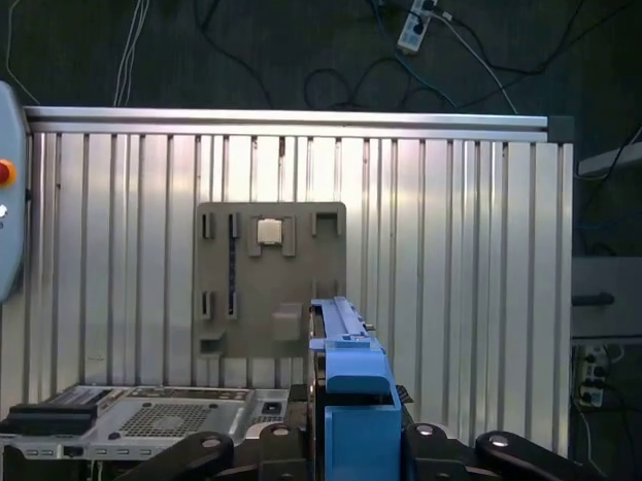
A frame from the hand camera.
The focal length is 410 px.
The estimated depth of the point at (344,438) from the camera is 11.3 centimeters.
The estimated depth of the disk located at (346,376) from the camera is 11.8 centimeters.
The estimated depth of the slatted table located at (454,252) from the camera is 57.7 centimeters.
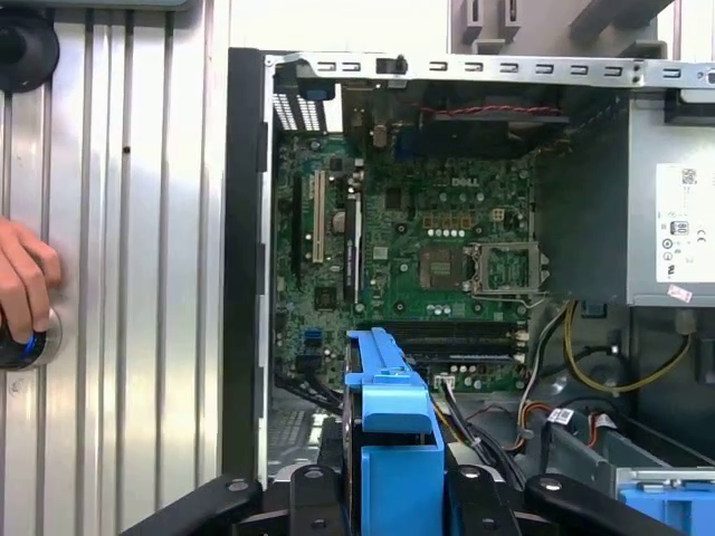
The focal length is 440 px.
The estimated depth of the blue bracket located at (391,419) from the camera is 11.7 centimeters.
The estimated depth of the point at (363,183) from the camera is 36.3 centimeters.
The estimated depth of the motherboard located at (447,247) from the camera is 42.8 centimeters.
